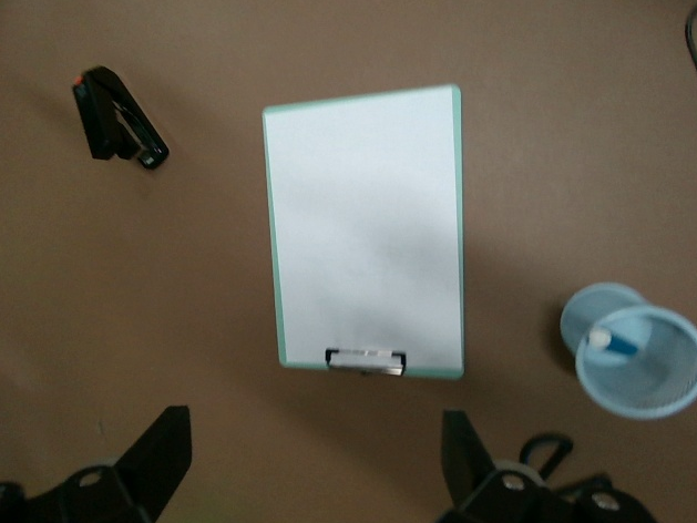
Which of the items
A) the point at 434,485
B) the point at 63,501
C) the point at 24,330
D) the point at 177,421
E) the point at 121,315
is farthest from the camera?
the point at 24,330

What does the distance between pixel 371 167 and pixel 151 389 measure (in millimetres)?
434

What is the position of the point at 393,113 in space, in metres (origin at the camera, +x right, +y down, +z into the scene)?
(0.048, -0.156, 0.454)

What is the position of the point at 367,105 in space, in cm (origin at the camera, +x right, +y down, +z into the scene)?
(2.0, -16.7, 46.1)

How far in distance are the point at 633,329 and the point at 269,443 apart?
1.430ft

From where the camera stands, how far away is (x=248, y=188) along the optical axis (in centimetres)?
51.5

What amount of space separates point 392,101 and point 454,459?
0.396 metres

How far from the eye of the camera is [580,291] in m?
0.420

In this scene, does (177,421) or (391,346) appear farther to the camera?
(391,346)

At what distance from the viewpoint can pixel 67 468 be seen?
66.6 cm

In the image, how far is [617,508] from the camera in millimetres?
93

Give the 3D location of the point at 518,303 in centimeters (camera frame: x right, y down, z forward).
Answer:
(17.5, 4.3, 44.3)

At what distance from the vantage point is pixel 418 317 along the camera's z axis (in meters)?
0.472

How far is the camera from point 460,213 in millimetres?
447

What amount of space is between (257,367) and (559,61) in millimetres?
473

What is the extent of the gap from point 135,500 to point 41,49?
686mm

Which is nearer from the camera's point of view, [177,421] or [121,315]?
[177,421]

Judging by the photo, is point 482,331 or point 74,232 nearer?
point 482,331

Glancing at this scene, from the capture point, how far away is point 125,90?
0.542 metres

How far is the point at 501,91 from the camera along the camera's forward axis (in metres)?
0.422

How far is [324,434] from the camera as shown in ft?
1.729

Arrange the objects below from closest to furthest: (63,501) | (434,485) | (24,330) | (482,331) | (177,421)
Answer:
1. (63,501)
2. (177,421)
3. (482,331)
4. (434,485)
5. (24,330)

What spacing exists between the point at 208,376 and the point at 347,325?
0.211 m
